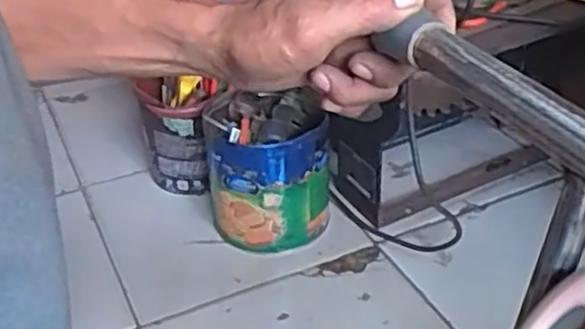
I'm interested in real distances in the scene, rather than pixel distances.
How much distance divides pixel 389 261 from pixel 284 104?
0.228m

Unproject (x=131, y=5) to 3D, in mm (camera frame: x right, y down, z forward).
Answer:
(-93, -91, 406)

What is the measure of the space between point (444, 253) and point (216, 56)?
523 mm

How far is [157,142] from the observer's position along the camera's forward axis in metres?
0.926

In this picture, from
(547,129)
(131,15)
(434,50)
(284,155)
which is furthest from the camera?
(284,155)

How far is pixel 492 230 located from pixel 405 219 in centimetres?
10.8

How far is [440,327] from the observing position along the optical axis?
74.7 centimetres

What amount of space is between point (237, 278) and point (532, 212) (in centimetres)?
38.6

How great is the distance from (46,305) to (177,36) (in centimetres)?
19.2

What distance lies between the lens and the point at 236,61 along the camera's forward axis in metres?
0.390

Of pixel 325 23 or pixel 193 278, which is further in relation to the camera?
pixel 193 278

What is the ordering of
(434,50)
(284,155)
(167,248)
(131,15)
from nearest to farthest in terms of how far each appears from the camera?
1. (434,50)
2. (131,15)
3. (284,155)
4. (167,248)

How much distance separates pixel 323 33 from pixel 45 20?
0.168 metres

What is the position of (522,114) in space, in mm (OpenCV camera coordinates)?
(97, -21, 302)

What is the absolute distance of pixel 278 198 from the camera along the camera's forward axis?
2.671 feet

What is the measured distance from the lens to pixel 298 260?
84.6 cm

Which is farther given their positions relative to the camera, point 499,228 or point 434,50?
point 499,228

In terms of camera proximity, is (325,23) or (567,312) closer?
(567,312)

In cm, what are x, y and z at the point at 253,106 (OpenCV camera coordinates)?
(-4.9, -7.2, 88.3)

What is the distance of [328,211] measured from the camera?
35.88 inches

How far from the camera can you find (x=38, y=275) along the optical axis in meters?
0.429

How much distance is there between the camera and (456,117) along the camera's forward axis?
38.25 inches

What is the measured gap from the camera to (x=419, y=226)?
2.911 feet
